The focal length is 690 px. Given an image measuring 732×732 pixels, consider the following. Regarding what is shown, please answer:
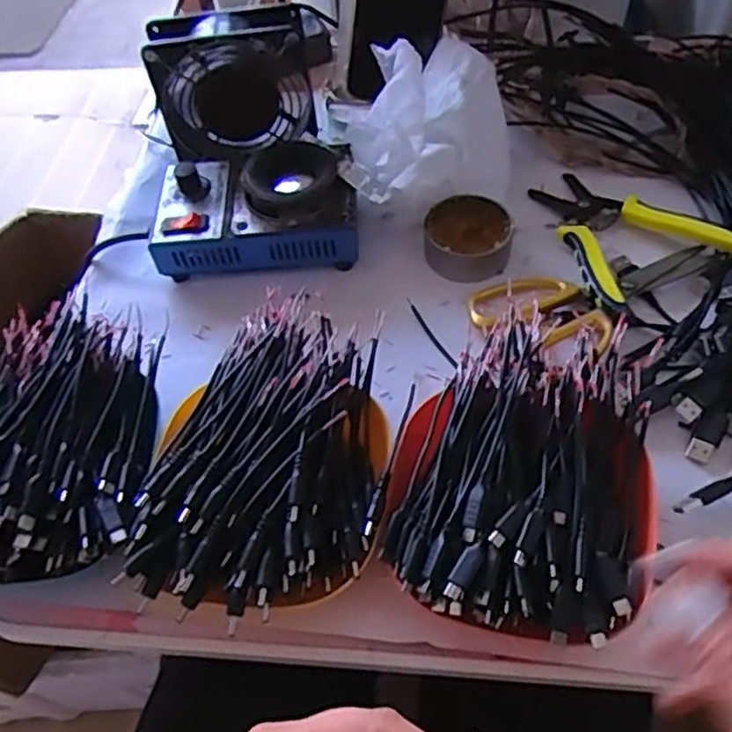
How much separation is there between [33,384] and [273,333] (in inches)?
5.70

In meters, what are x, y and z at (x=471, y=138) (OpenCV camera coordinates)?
(0.078, -0.169, 0.511)

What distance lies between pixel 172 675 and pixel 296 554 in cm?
16.1

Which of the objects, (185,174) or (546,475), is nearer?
(546,475)

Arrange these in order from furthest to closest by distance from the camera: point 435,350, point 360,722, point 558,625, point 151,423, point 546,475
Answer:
1. point 435,350
2. point 151,423
3. point 546,475
4. point 558,625
5. point 360,722

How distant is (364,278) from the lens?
52.6cm

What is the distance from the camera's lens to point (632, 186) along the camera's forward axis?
53.3cm

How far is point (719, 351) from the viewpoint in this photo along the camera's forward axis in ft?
1.358

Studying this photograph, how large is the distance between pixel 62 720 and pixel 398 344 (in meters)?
0.670

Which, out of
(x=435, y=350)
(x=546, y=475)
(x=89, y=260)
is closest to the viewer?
(x=546, y=475)

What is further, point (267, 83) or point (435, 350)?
point (267, 83)

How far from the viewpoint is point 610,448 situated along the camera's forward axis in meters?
0.373

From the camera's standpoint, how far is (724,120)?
54.2 centimetres

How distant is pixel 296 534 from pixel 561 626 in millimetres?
134

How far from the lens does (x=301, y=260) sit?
51.1 cm

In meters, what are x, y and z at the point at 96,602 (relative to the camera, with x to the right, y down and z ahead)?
(-0.143, 0.125, 0.365)

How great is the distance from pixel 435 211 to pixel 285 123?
0.530 ft

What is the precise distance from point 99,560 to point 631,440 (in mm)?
295

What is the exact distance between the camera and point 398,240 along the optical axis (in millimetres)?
540

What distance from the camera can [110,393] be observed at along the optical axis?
16.43 inches

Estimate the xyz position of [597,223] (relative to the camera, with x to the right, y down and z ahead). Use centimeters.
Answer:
(17.3, -10.6, 51.4)

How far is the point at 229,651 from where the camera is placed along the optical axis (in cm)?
37.0

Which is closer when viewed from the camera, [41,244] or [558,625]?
[558,625]
